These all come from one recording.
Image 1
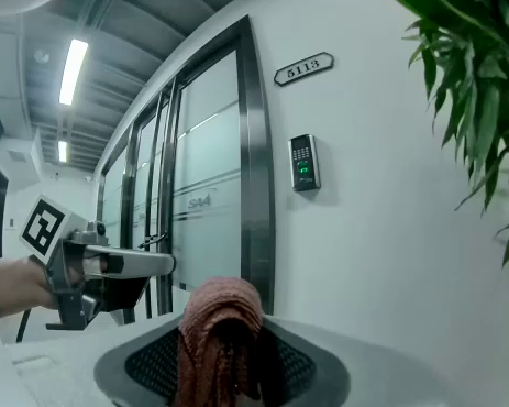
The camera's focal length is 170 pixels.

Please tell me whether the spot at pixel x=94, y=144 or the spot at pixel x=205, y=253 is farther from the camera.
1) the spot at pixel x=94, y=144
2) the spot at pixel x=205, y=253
1
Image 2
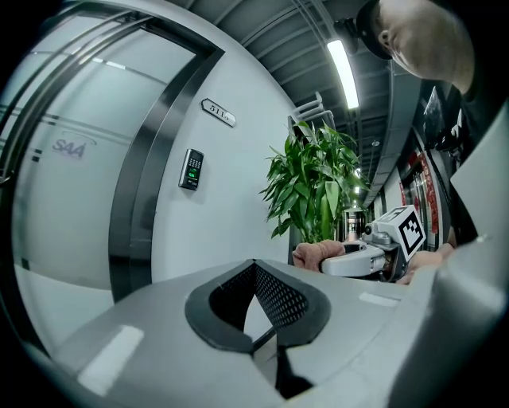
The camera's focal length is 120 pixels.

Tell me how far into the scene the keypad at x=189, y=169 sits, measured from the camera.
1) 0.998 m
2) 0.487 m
2
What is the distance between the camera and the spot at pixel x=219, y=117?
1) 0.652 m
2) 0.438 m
1
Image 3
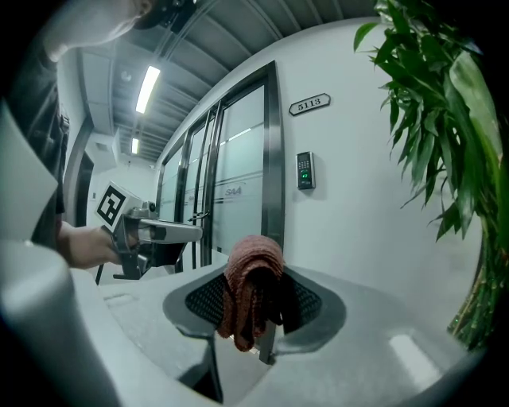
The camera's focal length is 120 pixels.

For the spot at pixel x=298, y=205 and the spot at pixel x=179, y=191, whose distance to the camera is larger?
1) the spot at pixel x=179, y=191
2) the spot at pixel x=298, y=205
1
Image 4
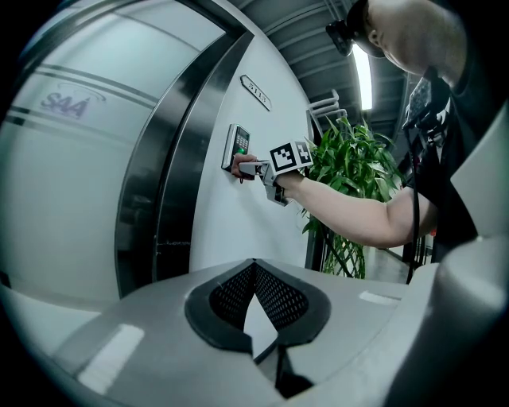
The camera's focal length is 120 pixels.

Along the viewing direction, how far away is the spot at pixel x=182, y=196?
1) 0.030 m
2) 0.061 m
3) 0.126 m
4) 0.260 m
4
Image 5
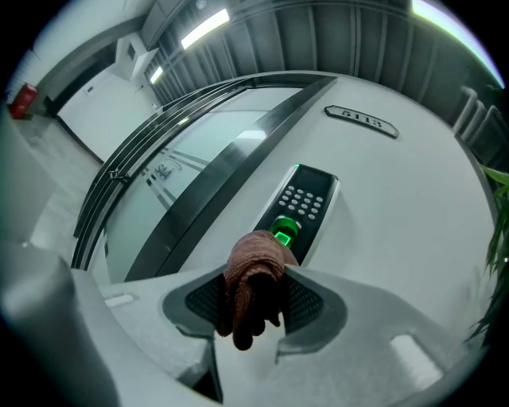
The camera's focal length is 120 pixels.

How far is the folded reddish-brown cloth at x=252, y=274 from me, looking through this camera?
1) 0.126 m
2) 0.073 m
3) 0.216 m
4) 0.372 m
2
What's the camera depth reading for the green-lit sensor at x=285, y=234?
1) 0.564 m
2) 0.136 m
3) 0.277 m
2
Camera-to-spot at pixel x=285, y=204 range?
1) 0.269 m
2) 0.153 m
2
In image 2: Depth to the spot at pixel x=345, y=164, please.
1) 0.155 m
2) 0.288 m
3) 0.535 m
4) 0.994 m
3
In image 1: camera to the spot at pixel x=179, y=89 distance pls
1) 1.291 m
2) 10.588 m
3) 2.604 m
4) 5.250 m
1
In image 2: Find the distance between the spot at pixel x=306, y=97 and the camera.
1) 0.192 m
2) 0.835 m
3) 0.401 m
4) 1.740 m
4
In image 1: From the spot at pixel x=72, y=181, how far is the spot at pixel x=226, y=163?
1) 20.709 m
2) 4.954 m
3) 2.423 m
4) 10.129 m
2
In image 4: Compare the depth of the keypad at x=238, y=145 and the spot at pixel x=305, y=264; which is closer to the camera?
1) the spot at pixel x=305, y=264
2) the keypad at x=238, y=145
2
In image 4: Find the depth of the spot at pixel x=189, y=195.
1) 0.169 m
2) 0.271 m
2
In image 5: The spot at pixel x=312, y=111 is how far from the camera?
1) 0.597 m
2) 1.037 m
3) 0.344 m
3
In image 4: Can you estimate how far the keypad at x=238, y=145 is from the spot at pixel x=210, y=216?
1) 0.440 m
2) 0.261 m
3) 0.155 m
2
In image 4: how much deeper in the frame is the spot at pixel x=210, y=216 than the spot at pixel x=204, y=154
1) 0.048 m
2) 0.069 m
1
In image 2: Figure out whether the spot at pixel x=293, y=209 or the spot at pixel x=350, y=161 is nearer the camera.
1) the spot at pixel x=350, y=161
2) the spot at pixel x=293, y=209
1
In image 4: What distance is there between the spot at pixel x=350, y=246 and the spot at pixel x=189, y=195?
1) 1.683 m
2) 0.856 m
2
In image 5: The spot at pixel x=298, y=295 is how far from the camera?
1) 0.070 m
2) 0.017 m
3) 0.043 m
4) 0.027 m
1
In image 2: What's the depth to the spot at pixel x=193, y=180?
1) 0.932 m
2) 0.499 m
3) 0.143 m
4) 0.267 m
2
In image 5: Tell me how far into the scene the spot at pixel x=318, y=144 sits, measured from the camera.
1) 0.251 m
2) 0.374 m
1
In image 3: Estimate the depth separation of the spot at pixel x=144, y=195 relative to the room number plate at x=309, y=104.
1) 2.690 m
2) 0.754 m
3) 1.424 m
1
